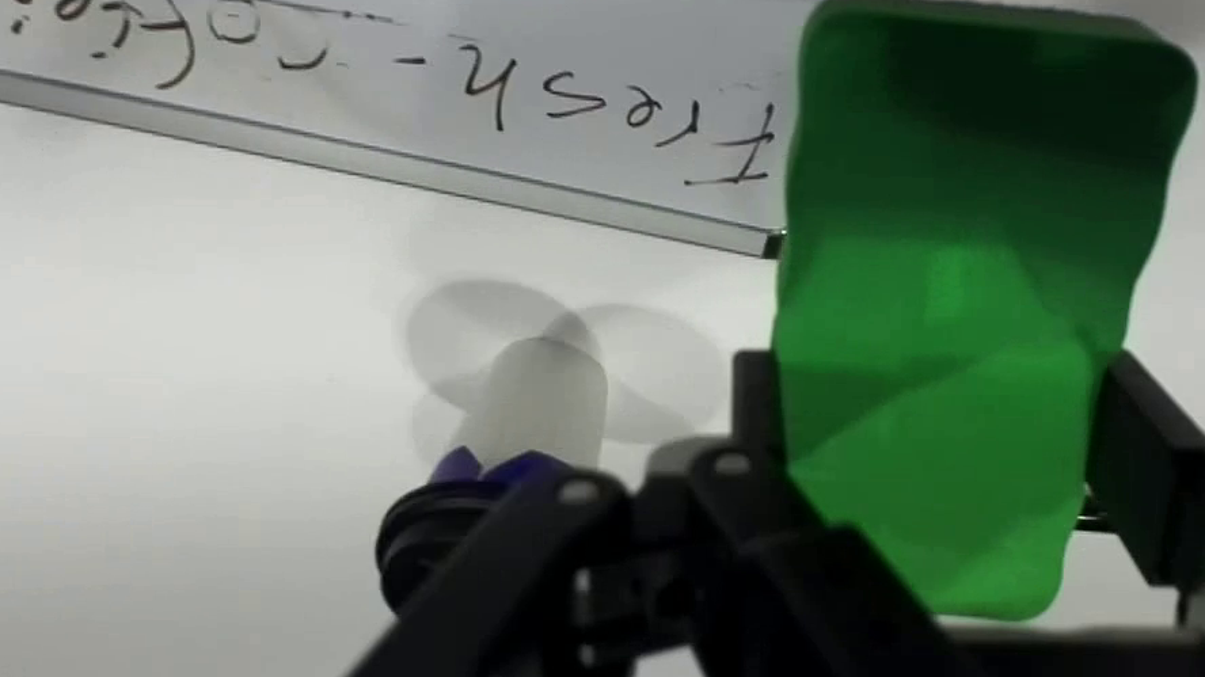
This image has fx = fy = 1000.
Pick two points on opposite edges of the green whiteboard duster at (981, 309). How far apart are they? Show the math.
True size ≈ 5.4 cm
Edges: (778, 287), (1126, 325)
Size in the image = √((1126 - 778)² + (325 - 287)²) = 350 px
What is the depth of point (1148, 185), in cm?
14.3
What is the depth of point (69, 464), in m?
0.492
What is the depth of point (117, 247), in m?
0.394
